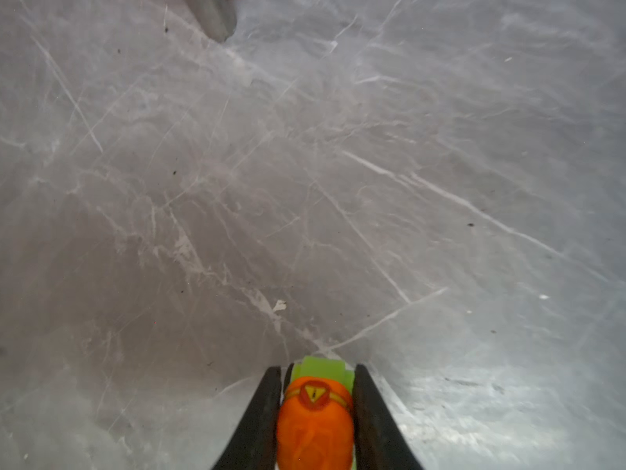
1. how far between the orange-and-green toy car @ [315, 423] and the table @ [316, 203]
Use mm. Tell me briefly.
About 104 mm, straight-line.
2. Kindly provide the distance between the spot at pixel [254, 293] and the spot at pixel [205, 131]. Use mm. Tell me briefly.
Looks like 102 mm.
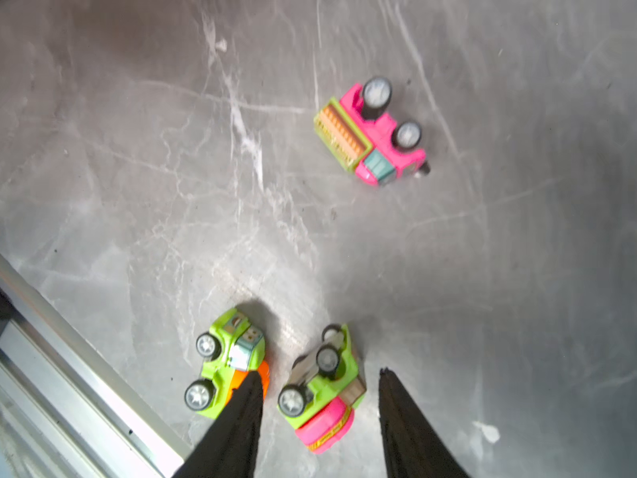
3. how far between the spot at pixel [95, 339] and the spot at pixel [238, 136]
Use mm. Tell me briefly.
About 156 mm, straight-line.
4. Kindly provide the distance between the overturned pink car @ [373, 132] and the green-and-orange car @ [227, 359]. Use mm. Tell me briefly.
Looks like 123 mm.
